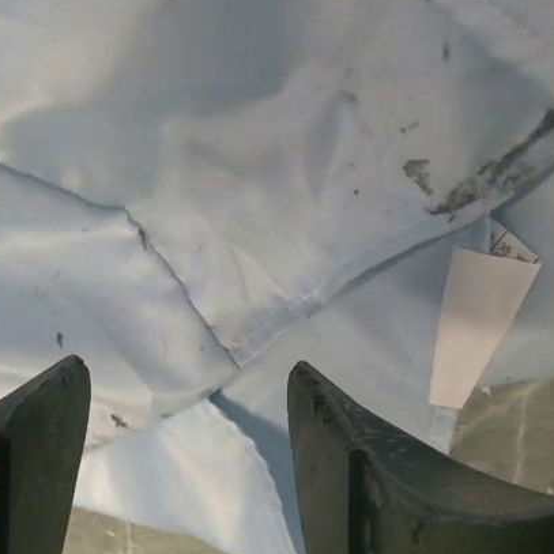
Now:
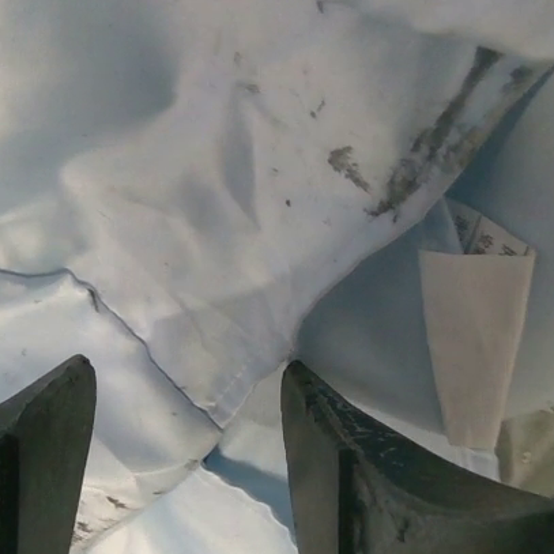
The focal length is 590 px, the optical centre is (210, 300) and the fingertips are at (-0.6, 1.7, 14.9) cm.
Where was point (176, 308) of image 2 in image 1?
[227, 258]
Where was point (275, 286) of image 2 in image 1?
[320, 255]
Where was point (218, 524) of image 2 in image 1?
[198, 455]
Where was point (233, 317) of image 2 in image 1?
[273, 275]
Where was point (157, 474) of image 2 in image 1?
[171, 397]
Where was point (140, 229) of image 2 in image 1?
[211, 187]
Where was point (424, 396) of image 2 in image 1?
[422, 353]
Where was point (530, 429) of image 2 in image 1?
[471, 406]
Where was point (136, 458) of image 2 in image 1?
[158, 379]
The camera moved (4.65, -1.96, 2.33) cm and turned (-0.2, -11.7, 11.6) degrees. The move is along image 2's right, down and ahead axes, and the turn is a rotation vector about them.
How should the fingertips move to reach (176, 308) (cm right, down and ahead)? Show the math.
Same point in image 1: (227, 258)
Lens distortion: small
Without the rotation = (227, 258) rotated by (0.2, 11.7, -11.6) degrees = (340, 240)
Shift in x = 340 - 176 = 164 px
Pixels from centre = 340 - 210 = 130 px
Depth = (focal length × move right - pixels from centre × move ahead) / shift = (590 × 4.65 - 130 × 2.33) / 164 = (2743.5 - 302.9) / 164 = 2440.6 / 164 = 14.9 cm
Right of the camera = (x - centre x) × depth / focal length = (176 - 210) × 14.9 / 590 = -0.9 cm
Down from the camera = (y - centre y) × depth / focal length = (308 - 300) × 14.9 / 590 = 0.2 cm
From the fingertips = (right, down, depth) - fingertips = (-0.9, 0.2, 14.9) - (-0.6, 1.7, 14.9) = (-0.3, -1.5, 0.0) cm
Between the fingers? maybe
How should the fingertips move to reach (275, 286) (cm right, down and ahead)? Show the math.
Same point in image 1: (320, 255)
Lens distortion: small
Without the rotation = (320, 255) rotated by (0.2, 11.7, -11.6) degrees = (438, 215)
Shift in x = 438 - 275 = 163 px
Pixels from centre = 438 - 210 = 228 px
Depth = (focal length × move right - pixels from centre × move ahead) / shift = (590 × 4.65 - 228 × 2.33) / 163 = (2743.5 - 531.24) / 163 = 2212.26 / 163 = 13.6 cm
Right of the camera = (x - centre x) × depth / focal length = (275 - 210) × 13.6 / 590 = 1.5 cm
Down from the camera = (y - centre y) × depth / focal length = (286 - 300) × 13.6 / 590 = -0.3 cm
From the fingertips = (right, down, depth) - fingertips = (1.5, -0.3, 13.6) - (-0.6, 1.7, 14.9) = (2.1, -2.0, -1.3) cm
Between the fingers? no
